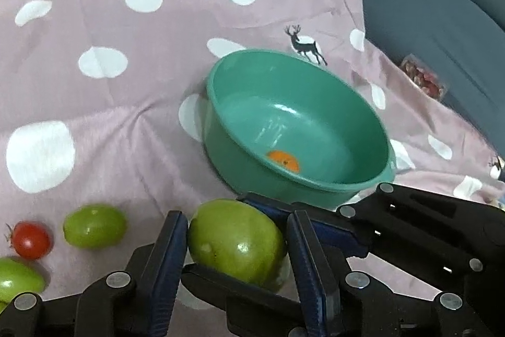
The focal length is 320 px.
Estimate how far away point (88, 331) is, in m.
0.06
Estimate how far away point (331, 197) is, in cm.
25.9
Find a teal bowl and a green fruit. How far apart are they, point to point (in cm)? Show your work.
Teal bowl: pixel (271, 101), depth: about 40.7 cm
Green fruit: pixel (233, 237), depth: about 10.9 cm
Offset across the image: about 9.1 cm
Depth offset = 40.7 - 10.9 = 29.8 cm
Straight-line distance = sqrt(offset across the image^2 + depth offset^2) = sqrt(9.1^2 + 29.8^2) = 31.2 cm
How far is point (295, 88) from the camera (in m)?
0.40
